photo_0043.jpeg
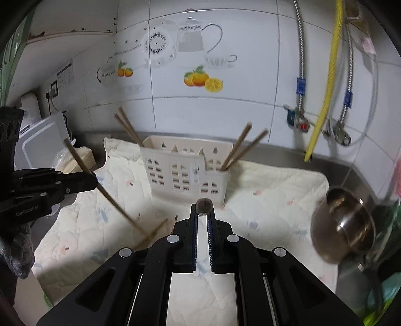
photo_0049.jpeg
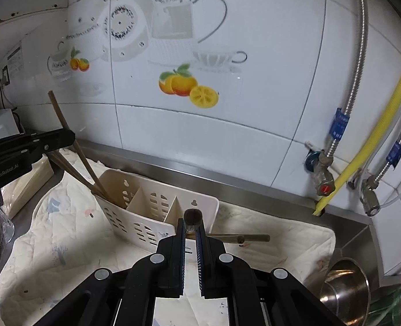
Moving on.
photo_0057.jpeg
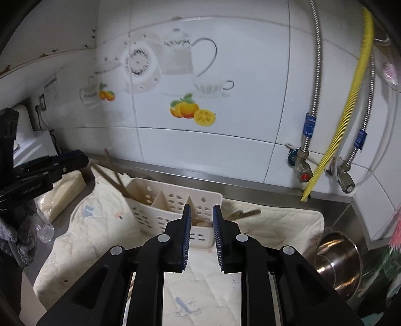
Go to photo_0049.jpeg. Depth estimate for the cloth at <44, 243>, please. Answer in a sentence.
The photo places the cloth at <44, 243> at a depth of 0.260 metres.
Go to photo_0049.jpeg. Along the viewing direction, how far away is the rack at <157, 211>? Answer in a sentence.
Seen from the camera, the rack at <157, 211> lies at a depth of 0.313 metres.
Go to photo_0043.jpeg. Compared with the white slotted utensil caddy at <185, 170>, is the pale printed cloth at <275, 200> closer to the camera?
No
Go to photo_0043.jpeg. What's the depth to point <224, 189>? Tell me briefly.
The camera is separated from point <224, 189> by 0.329 metres.
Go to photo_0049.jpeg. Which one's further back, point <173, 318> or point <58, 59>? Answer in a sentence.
Of the two, point <173, 318> and point <58, 59>, the farther is point <58, 59>.
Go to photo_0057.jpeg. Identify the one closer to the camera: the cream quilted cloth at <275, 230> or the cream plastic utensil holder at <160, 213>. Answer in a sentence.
Of the cream quilted cloth at <275, 230> and the cream plastic utensil holder at <160, 213>, the camera is closer to the cream plastic utensil holder.
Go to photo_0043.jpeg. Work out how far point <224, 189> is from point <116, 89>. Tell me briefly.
From point <224, 189> to point <116, 89> it is 0.450 metres.
